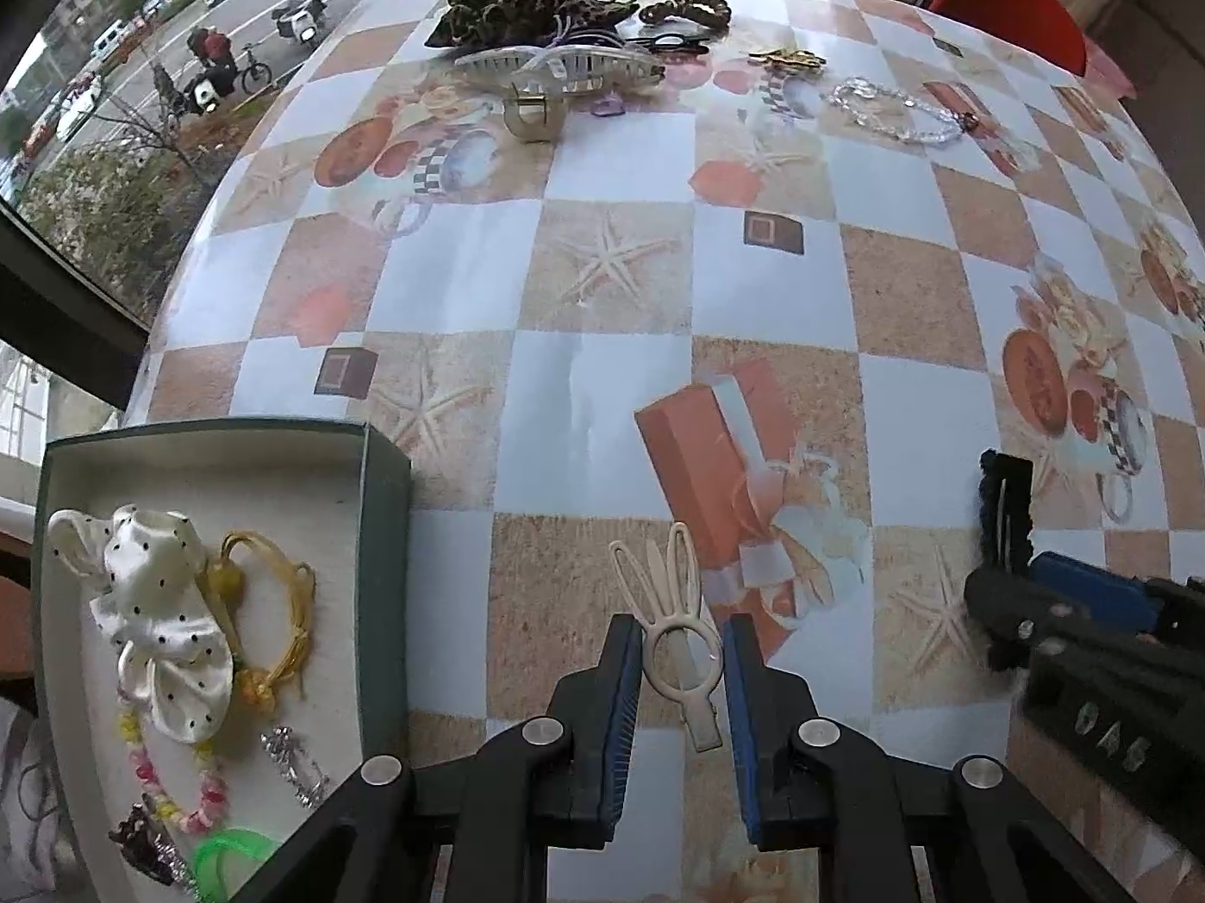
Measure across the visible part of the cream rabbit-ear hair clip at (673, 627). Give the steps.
True span ≈ 6.9 cm
Edge pixels: (649, 540), (708, 751)
Apparent span = √((708 − 649)² + (751 − 540)²) = 219 px
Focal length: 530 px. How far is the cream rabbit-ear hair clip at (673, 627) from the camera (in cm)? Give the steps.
Depth = focal length × true span / apparent span = 530 × 6.9 / 219 = 16.7 cm
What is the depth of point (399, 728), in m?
0.14
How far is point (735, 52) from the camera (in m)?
0.23
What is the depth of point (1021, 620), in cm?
13.2
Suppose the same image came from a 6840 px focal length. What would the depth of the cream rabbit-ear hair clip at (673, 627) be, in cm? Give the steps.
Depth = focal length × true span / apparent span = 6840 × 6.9 / 219 = 215.5 cm
